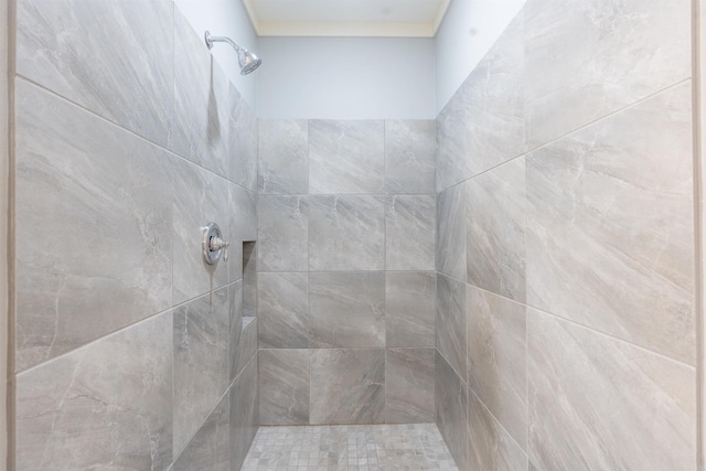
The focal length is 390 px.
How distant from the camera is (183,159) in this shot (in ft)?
3.99

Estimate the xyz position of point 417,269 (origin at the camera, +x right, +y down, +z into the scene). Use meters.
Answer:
(0.38, 0.20, 2.29)

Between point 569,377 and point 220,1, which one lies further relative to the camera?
point 220,1

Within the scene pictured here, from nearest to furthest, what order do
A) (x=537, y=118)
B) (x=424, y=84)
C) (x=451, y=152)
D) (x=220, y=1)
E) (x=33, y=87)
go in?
1. (x=33, y=87)
2. (x=537, y=118)
3. (x=220, y=1)
4. (x=451, y=152)
5. (x=424, y=84)

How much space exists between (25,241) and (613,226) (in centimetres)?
104

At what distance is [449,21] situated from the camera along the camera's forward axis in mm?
2014

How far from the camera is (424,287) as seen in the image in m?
2.30

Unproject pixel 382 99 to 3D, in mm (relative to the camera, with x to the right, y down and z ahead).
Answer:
(176, -817, 2320)

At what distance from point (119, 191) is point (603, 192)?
3.42 ft

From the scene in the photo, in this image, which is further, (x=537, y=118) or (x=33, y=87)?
(x=537, y=118)

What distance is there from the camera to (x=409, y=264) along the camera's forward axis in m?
2.29

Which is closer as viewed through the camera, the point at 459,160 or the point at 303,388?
the point at 459,160

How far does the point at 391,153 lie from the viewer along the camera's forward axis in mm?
2297

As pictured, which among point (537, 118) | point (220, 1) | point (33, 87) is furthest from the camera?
point (220, 1)

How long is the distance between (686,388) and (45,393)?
103 cm

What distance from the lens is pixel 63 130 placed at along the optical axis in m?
0.68

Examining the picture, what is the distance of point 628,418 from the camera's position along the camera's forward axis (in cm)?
74

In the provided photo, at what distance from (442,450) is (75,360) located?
1845mm

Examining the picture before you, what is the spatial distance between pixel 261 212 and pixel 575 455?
1842mm

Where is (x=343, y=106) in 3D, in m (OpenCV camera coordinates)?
(-0.06, -0.77, 2.31)

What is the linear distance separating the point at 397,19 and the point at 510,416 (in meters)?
2.12

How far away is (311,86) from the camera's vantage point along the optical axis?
2307 mm

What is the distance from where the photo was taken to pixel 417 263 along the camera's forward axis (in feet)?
7.52
